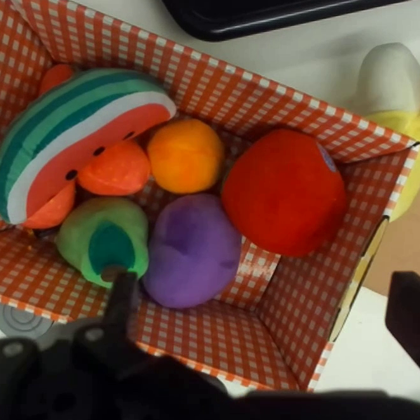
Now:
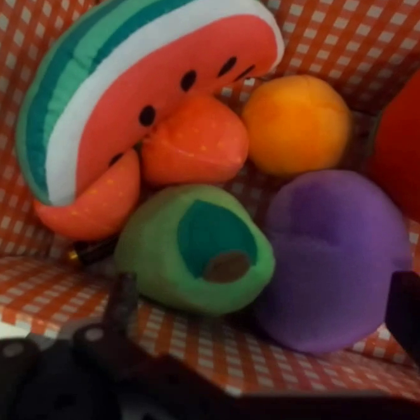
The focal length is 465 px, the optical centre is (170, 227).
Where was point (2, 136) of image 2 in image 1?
out of view
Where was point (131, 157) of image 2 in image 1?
[64, 186]
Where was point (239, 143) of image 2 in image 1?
[140, 175]
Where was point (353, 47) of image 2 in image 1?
[224, 110]
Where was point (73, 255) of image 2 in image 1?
[31, 232]
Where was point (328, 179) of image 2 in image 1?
[191, 207]
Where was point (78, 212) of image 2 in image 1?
[30, 219]
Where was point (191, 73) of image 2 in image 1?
[101, 147]
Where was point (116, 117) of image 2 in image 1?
[50, 180]
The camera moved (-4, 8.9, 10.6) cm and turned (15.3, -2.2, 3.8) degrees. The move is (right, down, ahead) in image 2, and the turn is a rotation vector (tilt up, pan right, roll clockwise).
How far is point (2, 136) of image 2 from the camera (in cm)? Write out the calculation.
Match in image 1: out of view, so can't triangulate
Depth by eye ≈ 19.1 cm
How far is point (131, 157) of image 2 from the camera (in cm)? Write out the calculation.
Match in image 1: (64, 186)
Lens distortion: small
With the camera's turn undone = (64, 186) rotated by (-15.3, 2.2, -3.8) degrees = (83, 318)
Parallax in y = 318 - 157 = 161 px
Pixels from centre = 318 - 227 = 91 px
Depth = (focal length * move down - pixels from centre * move ahead) / parallax = (465 * 8.9 - 91 * 10.6) / 161 = (4138.5 - 964.6) / 161 = 3173.9 / 161 = 19.7 cm
